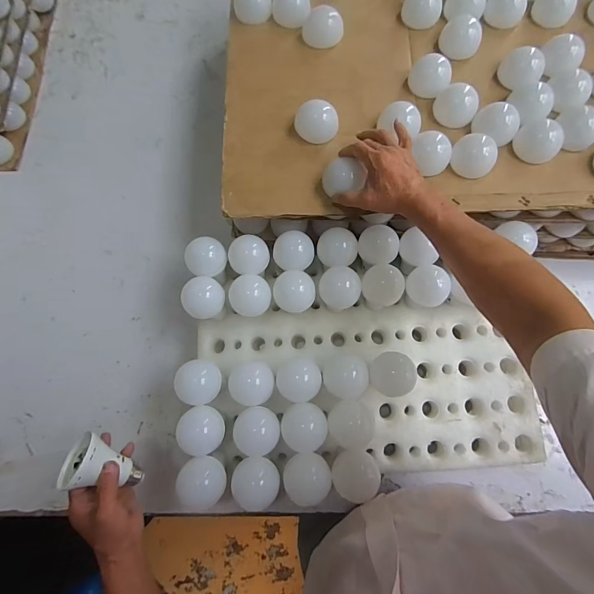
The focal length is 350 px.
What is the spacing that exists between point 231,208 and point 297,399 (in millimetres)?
304

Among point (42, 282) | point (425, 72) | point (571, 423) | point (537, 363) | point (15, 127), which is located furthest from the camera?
point (15, 127)

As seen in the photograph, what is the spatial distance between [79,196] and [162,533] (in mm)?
1179

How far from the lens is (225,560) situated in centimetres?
123.7

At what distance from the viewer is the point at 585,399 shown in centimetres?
26.1

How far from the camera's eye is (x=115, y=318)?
0.682 meters

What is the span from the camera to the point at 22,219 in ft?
2.380

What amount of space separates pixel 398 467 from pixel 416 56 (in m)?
0.681

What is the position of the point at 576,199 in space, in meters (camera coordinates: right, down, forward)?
(0.419, -0.147, 0.521)

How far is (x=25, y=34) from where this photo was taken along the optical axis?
81.6cm

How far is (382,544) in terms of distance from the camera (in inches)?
13.42

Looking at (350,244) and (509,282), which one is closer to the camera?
(509,282)

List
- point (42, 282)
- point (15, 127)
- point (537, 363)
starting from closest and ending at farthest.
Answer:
1. point (537, 363)
2. point (42, 282)
3. point (15, 127)

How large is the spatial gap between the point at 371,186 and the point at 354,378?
0.886 feet

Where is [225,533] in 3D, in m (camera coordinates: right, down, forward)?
(-0.257, 0.854, 1.252)

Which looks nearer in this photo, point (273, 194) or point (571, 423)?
point (571, 423)

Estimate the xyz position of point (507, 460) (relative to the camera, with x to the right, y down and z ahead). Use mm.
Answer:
(325, 253, 536)

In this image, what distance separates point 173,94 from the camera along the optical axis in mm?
810

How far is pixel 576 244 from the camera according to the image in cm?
64.9

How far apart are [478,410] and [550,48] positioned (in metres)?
0.601

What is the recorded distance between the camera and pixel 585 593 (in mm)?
185

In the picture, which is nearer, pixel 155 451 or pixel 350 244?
pixel 350 244

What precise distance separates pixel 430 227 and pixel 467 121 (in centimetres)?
24.3
